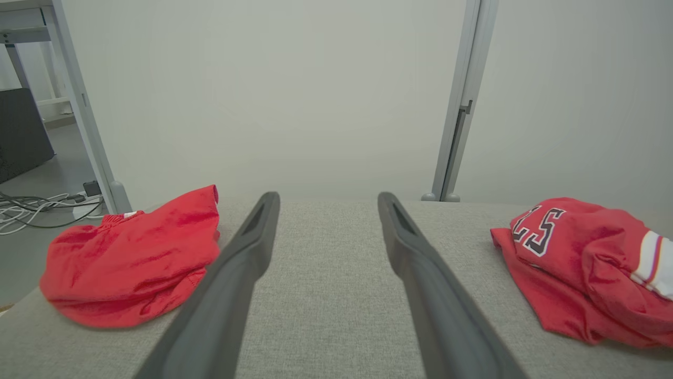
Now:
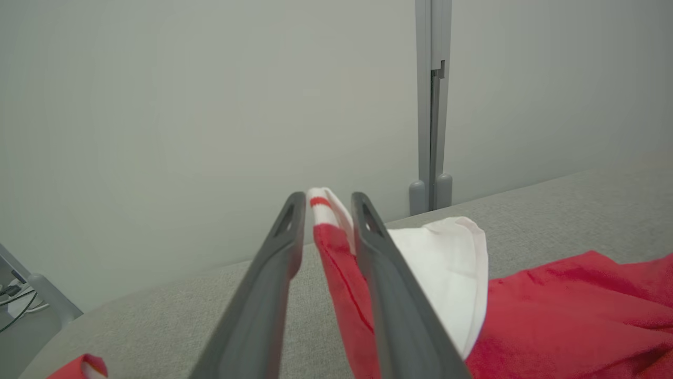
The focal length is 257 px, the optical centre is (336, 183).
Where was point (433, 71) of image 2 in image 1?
[461, 107]
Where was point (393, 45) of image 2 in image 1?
[434, 81]
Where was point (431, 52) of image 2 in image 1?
[463, 92]
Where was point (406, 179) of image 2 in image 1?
[420, 189]
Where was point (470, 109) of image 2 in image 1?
[486, 145]
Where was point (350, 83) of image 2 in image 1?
[395, 101]
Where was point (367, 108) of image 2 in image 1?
[403, 122]
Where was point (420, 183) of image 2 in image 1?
[432, 195]
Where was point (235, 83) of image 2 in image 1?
[313, 81]
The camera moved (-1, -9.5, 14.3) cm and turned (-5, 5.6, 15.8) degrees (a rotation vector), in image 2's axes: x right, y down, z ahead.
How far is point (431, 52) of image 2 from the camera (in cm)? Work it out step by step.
Match in image 1: (463, 92)
Lens distortion: small
With the camera's turn undone = (463, 92) rotated by (5, -5.6, -15.8) degrees = (406, 42)
Parallax in x = 406 − 431 = -25 px
Pixels from centre = 406 − 336 = 70 px
Depth = (focal length × move right − pixels from centre × move ahead) ÷ parallax = (257 × (-1) − 70 × 14.3) ÷ (-25) = (-257 − 1001) ÷ (-25) = -1258 ÷ (-25) = 50.3 cm
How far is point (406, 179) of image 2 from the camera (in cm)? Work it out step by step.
Match in image 1: (420, 189)
Lens distortion: small
With the camera's turn undone = (420, 189) rotated by (5, -5.6, -15.8) degrees = (389, 148)
Parallax in y = 148 − 179 = -31 px
Pixels from centre = 148 − 183 = -35 px
Depth = (focal length × move down − pixels from centre × move ahead) ÷ parallax = (257 × (-9.5) − (-35) × 14.3) ÷ (-31) = (-2441.5 − (-500.5)) ÷ (-31) = -1941 ÷ (-31) = 62.6 cm
